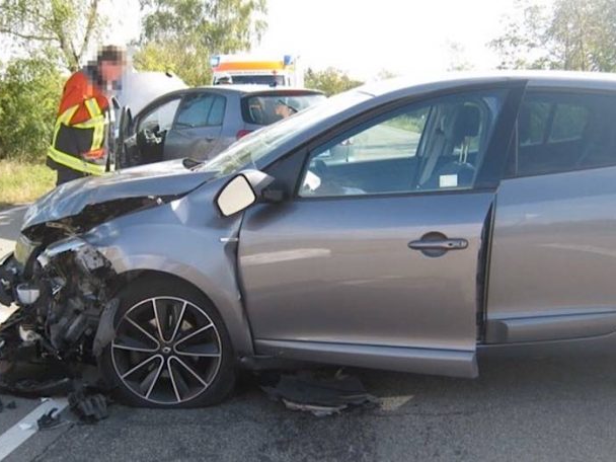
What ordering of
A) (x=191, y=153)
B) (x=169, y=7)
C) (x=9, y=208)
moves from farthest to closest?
(x=169, y=7) → (x=9, y=208) → (x=191, y=153)

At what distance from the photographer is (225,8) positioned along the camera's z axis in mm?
34003

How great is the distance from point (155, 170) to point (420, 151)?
160 centimetres

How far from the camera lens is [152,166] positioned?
4335 millimetres

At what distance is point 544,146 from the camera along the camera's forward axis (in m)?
3.28

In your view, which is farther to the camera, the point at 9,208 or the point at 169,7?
the point at 169,7

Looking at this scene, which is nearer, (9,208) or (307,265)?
(307,265)

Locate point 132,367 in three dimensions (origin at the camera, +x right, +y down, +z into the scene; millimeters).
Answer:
(-919, 713, 3515)

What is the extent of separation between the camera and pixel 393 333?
3.23m

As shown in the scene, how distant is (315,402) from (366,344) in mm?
427

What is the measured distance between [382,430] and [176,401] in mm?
1067

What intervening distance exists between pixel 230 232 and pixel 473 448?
1531 mm

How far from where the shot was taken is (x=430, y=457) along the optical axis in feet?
9.86

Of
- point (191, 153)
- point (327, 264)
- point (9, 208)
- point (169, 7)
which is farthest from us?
point (169, 7)

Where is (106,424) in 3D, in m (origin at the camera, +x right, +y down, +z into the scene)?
(-1.01, 0.97, 3.36)

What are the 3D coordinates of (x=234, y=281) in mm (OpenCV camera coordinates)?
(-359, 245, 3276)

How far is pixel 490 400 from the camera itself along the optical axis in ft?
11.6

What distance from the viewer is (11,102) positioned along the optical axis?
1581 cm

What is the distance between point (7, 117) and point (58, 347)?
1402 cm

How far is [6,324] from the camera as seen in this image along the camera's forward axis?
4.04 m

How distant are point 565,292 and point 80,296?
97.1 inches

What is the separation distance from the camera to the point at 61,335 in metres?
3.50

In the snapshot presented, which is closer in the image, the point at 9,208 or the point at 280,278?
the point at 280,278
